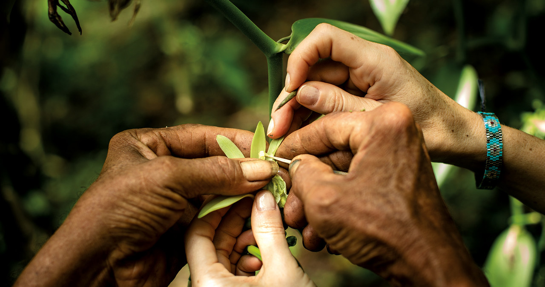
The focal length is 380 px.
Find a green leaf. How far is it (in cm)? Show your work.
Position in the image: (350, 27)
Edge pixels: (291, 27), (423, 52)
Size in pixels = √((423 − 291)² + (52 − 27)²) = 134 px
Physical size ≈ 10.9 cm
Depth = focal length × physical size ÷ size in pixels = 380 × 10.9 ÷ 134 = 30.9 cm
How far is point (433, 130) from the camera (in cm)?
27.7
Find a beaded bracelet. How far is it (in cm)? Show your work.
Position in the image: (491, 151)
Edge pixels: (490, 189), (493, 113)
Size in pixels = √((493 − 490)² + (189 − 113)²) = 76 px
Physical size ≈ 5.8 cm
Depth = focal length × physical size ÷ size in pixels = 380 × 5.8 ÷ 76 = 29.0 cm
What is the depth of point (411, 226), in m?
0.186
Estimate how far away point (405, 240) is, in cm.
18.5
